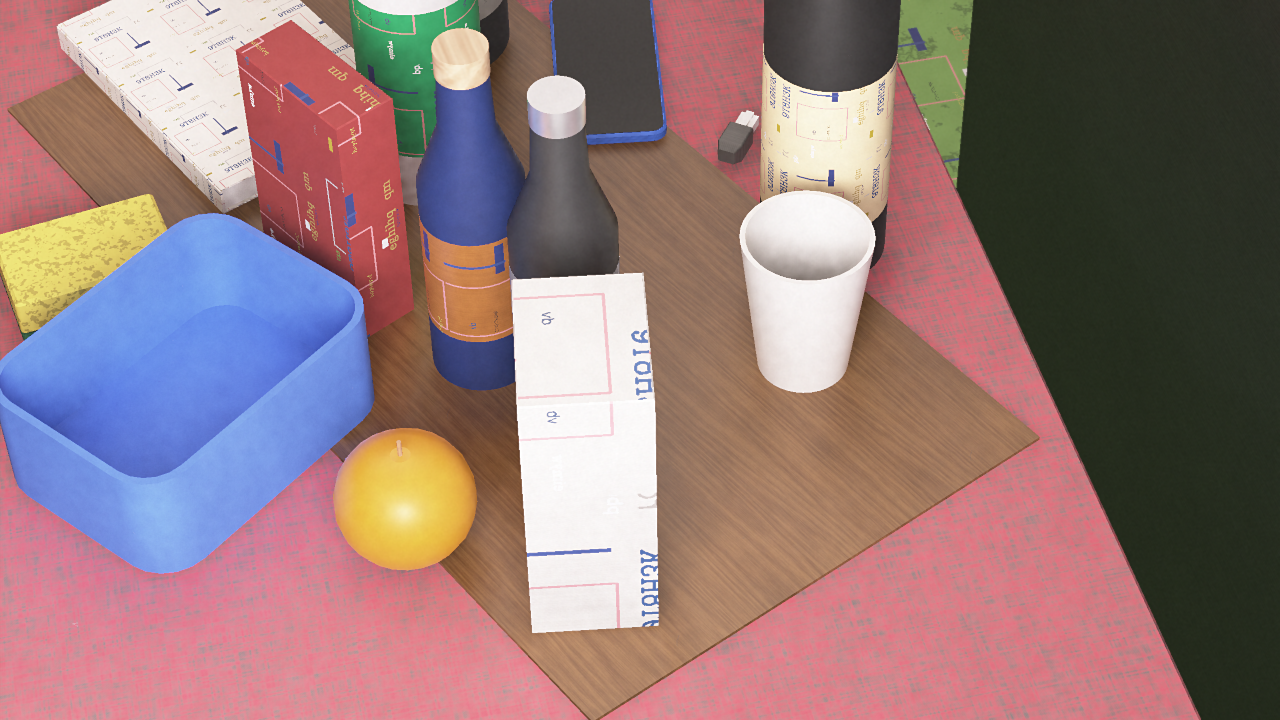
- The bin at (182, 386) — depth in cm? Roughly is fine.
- 161 centimeters.
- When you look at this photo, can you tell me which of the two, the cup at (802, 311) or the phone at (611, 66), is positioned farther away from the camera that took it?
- The phone.
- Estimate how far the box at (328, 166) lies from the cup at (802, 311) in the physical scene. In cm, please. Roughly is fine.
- 27 centimeters.
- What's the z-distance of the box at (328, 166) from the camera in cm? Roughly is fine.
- 155 centimeters.
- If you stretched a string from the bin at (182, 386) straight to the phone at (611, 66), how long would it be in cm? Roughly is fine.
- 37 centimeters.
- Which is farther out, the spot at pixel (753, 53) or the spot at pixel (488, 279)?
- The spot at pixel (753, 53).
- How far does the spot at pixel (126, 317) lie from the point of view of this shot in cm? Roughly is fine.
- 160 centimeters.
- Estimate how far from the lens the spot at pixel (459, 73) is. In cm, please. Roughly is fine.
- 146 centimeters.
